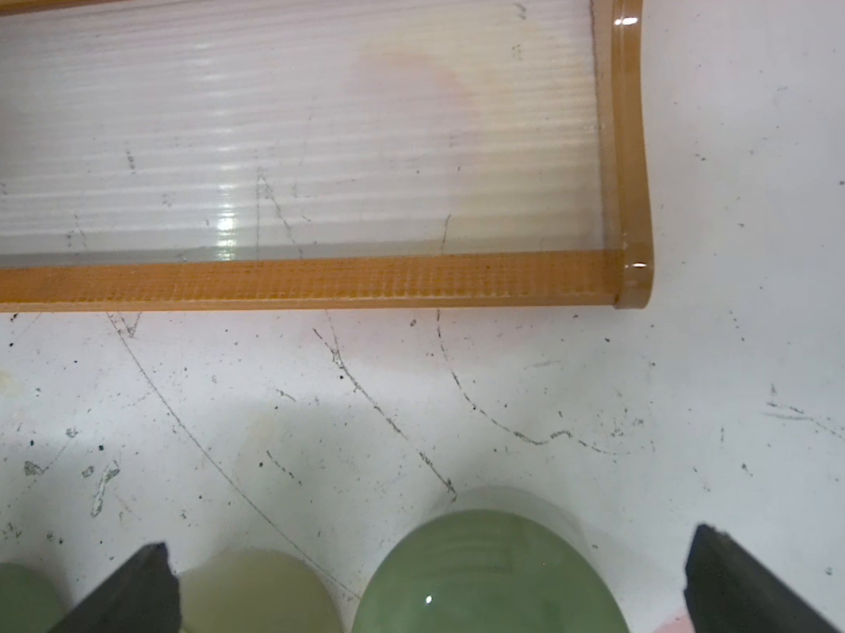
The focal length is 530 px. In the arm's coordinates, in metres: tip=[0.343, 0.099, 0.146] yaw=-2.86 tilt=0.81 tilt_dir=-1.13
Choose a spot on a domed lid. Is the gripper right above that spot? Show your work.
Domed lid: pixel (479, 581)
Going straight down, the gripper lands at: (466, 528)
Gap right in the image ~ 0.005 m
Gap up in the image ~ -0.013 m
Image right, in the arm's axes = (cos(yaw), sin(yaw)) = (cos(-2.86), sin(-2.86)) = (-0.961, -0.278)
Image up, in the arm's axes = (-sin(yaw), cos(yaw)) = (0.278, -0.961)
Move = gap right * image right + gap up * image up = 0.005 * (-0.961, -0.278) + (-0.013) * (0.278, -0.961) = (-0.008, 0.011) m
Goal = tip + move = (0.343, 0.099) + (-0.008, 0.011) = (0.335, 0.110) m
Length of the move = sqrt((-0.008)**2 + 0.011**2) = 0.014 m
Lined up (within 0.02 m)? 0.014 < 0.02, so yes
